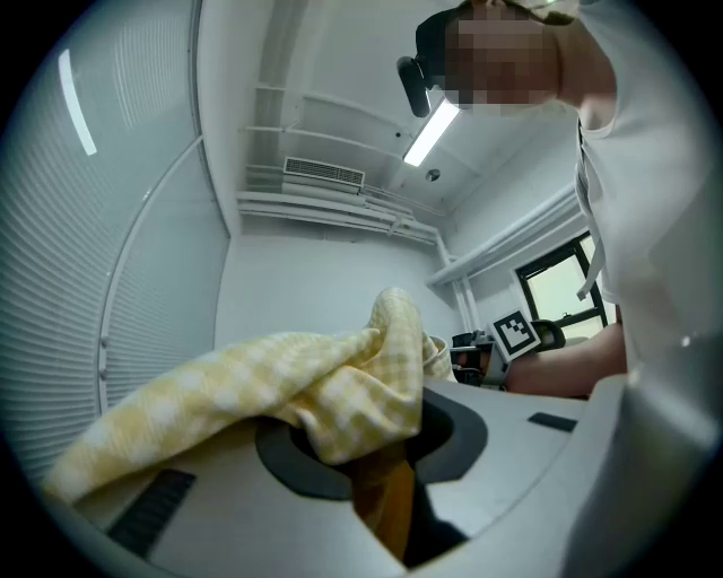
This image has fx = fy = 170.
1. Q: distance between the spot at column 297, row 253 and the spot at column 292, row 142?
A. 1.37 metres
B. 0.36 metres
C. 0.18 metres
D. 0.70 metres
A.
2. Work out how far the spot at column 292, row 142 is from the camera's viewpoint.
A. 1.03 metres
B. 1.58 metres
B.
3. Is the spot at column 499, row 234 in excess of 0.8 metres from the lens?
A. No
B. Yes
B.
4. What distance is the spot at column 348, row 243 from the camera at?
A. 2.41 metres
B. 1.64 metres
A.
